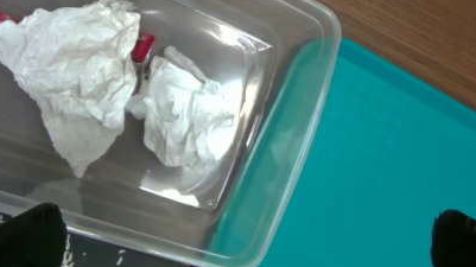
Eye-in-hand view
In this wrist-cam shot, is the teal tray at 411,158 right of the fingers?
yes
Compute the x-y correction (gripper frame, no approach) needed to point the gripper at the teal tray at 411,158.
16.8 centimeters right, 16.9 centimeters down
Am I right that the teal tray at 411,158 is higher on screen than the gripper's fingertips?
yes
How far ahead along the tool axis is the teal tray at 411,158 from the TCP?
25.7 centimeters
